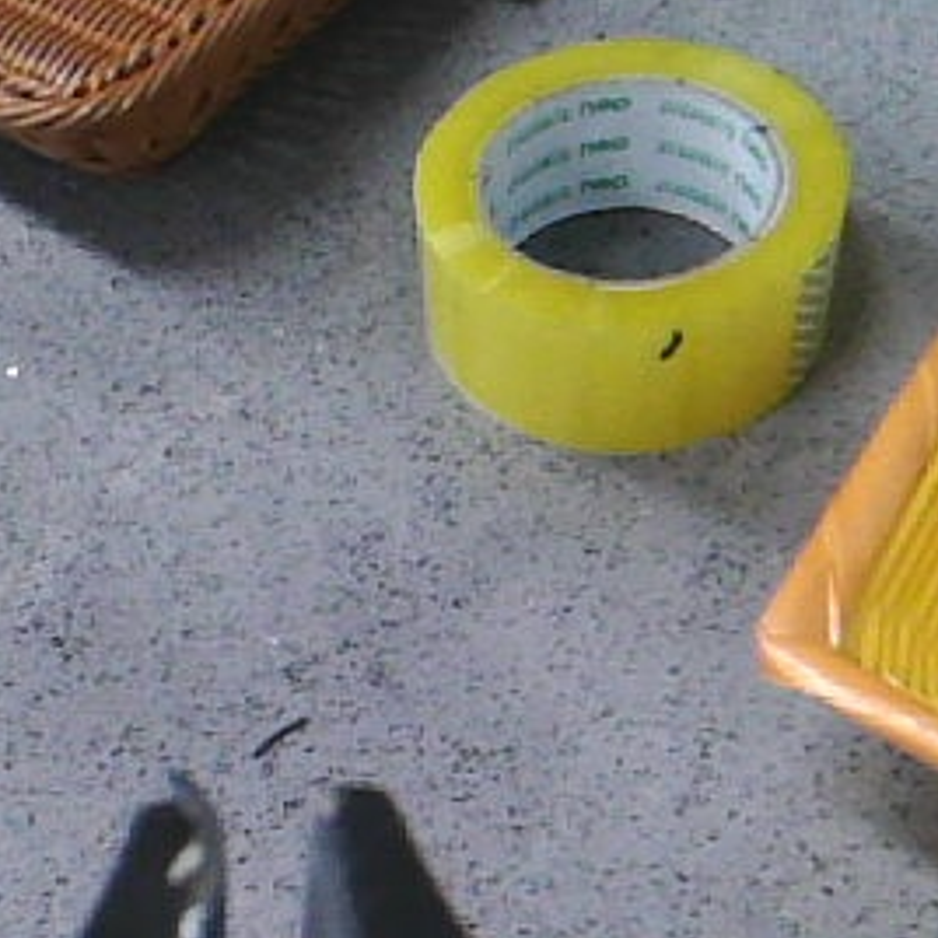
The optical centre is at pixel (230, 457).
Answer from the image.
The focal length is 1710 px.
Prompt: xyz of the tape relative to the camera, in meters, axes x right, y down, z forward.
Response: (0.132, -0.091, 0.483)

